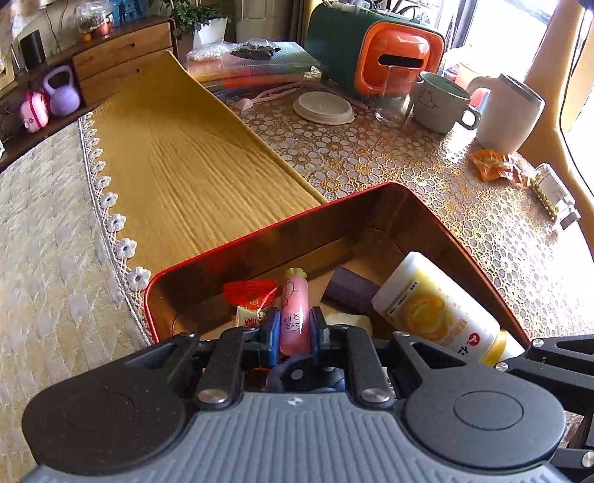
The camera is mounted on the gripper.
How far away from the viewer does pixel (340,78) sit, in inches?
Approx. 13.7in
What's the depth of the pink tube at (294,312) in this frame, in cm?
Approx. 14.0cm
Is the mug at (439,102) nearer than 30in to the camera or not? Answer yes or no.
Yes
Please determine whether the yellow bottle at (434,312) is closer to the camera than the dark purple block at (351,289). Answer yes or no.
Yes
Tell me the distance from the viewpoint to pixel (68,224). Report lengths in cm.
Approx. 21.0cm
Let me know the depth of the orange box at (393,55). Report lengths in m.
Approx. 0.308m
